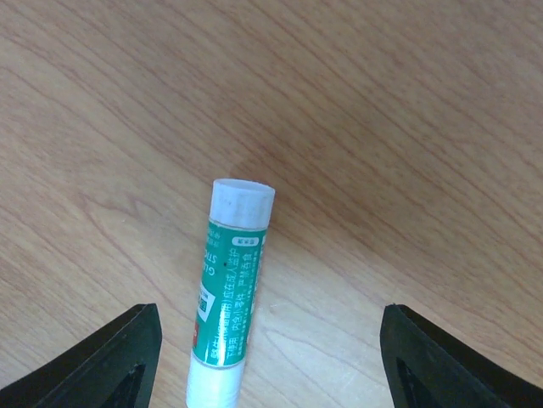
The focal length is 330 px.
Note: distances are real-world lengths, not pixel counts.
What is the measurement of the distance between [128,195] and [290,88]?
0.227ft

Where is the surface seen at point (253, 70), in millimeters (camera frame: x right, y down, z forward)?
(-5, -45, 109)

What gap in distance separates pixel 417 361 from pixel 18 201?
14.3 centimetres

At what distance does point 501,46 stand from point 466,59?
0.41 inches

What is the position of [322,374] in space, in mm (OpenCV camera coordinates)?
(21, 66, 129)

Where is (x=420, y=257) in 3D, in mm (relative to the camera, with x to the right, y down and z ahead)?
(54, 18, 116)

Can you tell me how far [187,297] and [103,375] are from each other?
0.062m

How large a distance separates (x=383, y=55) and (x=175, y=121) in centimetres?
7.2

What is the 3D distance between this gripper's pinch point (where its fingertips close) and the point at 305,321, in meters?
0.034

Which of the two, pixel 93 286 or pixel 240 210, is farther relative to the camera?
pixel 93 286

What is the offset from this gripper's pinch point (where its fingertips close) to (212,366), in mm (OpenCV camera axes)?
(-19, 19, 15)

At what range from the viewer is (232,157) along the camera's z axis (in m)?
0.115

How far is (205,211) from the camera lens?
0.393ft

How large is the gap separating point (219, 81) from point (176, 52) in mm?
17

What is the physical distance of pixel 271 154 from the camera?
11.4cm

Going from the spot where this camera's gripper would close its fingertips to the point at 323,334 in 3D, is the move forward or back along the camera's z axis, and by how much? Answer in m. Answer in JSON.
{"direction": "forward", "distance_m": 0.030}

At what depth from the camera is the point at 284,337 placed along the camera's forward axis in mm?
127

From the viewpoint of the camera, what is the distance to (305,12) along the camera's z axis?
0.104 metres

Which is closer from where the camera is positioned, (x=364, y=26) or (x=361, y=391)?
(x=364, y=26)

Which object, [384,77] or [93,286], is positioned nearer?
[384,77]

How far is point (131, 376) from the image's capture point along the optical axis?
0.267 feet

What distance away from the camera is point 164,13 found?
108 mm

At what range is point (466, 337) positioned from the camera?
0.121 m

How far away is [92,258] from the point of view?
12.7 cm

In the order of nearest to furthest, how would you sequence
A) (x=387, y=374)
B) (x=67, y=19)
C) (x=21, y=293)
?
(x=387, y=374), (x=67, y=19), (x=21, y=293)

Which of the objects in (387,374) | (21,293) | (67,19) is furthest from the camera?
(21,293)

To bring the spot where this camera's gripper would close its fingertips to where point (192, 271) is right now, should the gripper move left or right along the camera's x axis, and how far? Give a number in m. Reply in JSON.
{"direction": "left", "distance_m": 0.029}
